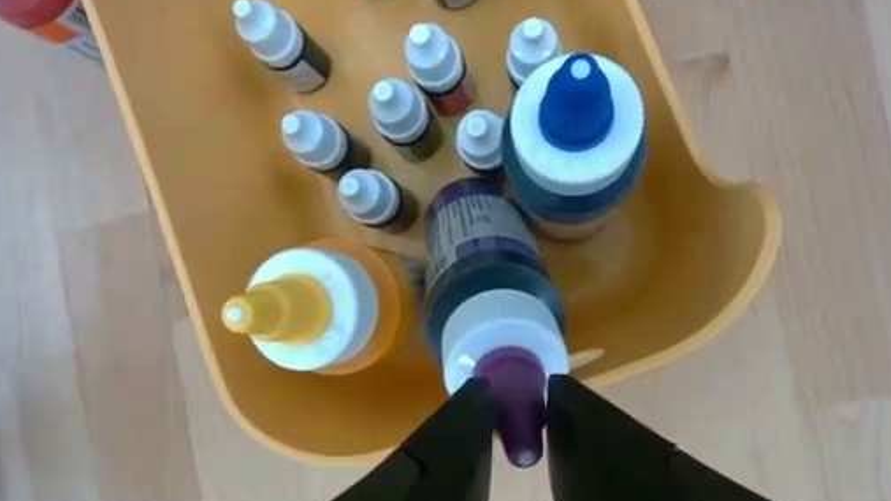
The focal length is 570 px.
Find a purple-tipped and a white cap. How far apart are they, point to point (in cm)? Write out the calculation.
Purple-tipped: at (510, 368), depth ≈ 11.0 cm
White cap: at (503, 320), depth ≈ 11.7 cm
Gap across the image ≈ 0.9 cm
Depth gap = 11.7 − 11.0 = 0.7 cm
Distance = √(gap across the image² + depth gap²) = √(0.9² + 0.7²) = 1.1 cm
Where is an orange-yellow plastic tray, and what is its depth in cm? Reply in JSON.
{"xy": [659, 280], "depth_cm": 18.7}
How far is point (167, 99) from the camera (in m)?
0.163
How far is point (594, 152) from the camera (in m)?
0.116
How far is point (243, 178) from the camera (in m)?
0.184
